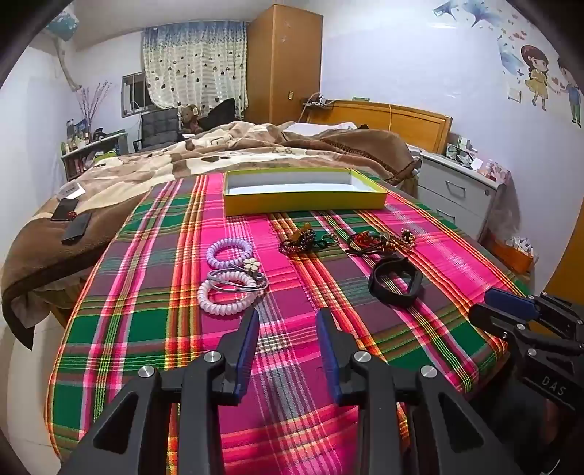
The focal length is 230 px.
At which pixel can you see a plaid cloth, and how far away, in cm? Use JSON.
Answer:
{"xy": [292, 347], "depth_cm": 15.6}

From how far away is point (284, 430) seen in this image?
0.105 metres

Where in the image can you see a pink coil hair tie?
(226,294)

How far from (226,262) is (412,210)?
1.205 ft

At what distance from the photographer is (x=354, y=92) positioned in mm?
1517

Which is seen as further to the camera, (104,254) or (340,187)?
(340,187)

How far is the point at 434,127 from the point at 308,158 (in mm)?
881

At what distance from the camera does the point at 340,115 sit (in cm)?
166.1

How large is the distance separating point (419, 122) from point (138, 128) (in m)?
2.765

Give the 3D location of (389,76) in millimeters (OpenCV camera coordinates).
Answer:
(759, -1358, 1165)

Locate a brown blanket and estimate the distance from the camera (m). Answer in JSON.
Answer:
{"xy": [256, 146], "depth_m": 1.142}

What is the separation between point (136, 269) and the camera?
0.216m

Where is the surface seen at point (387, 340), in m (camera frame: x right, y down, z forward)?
(0.079, 0.069, 0.160)

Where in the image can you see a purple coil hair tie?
(229, 252)

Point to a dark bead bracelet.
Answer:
(296,241)

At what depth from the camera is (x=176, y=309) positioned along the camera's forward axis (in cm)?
17.7

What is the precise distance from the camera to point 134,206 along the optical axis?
0.488 metres

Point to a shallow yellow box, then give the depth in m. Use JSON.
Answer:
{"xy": [305, 204], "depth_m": 0.344}

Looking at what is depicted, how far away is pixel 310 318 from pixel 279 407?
0.080 meters

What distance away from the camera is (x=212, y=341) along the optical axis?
15.5 centimetres

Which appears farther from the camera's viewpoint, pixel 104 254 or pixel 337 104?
pixel 337 104

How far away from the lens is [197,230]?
0.289 meters

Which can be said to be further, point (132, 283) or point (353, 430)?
point (132, 283)
